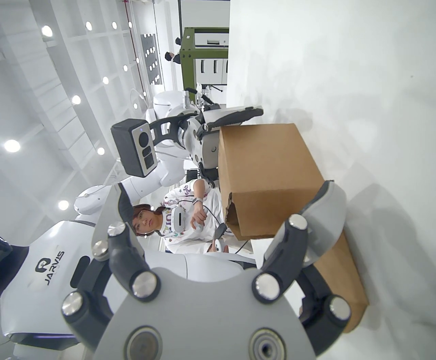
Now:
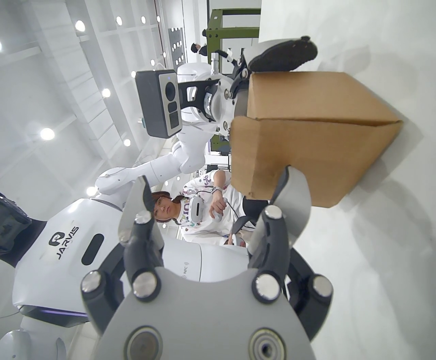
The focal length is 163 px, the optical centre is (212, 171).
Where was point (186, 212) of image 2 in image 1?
[169, 222]
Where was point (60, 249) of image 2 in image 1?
[48, 275]
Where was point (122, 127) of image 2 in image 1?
[95, 135]
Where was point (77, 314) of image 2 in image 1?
[68, 336]
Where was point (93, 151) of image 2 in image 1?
[64, 162]
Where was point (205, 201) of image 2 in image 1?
[187, 211]
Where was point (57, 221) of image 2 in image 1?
[41, 247]
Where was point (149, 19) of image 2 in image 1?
[120, 24]
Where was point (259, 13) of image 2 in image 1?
[227, 32]
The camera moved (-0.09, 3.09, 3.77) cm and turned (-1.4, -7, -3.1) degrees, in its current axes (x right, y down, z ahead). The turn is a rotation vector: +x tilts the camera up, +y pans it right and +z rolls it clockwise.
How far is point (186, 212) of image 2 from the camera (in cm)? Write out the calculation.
Same point in image 1: (169, 222)
Lens distortion: small
Without the rotation = (169, 222) rotated by (1.4, 7, 3.1) degrees = (187, 215)
Parallax in y = 215 - 212 = 3 px, too small to triangulate
Estimated depth ≈ 103.2 cm
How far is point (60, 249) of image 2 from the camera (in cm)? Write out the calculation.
Same point in image 1: (48, 275)
Lens distortion: too large to triangulate
Estimated depth ≈ 31.7 cm
